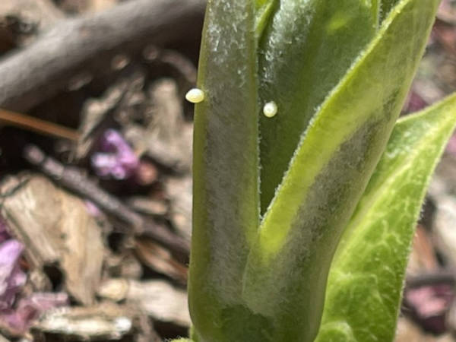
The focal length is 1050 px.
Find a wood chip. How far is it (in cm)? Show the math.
Pixel: (150, 299)
Opposite edges: (102, 283), (188, 311)
Apparent size = √((188 − 102)² + (311 − 283)²) = 90 px
True size ≈ 1.7 cm
Distance = focal length × true size / apparent size = 1050 × 1.7 / 90 = 19.8 cm
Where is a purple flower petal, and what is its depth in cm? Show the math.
Pixel: (115, 157)
Opposite edges: (106, 131), (122, 178)
Apparent size = √((122 − 106)² + (178 − 131)²) = 50 px
True size ≈ 1.1 cm
Distance = focal length × true size / apparent size = 1050 × 1.1 / 50 = 23.1 cm
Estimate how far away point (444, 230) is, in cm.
23.1
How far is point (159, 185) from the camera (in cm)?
22.4
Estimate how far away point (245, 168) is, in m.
0.132
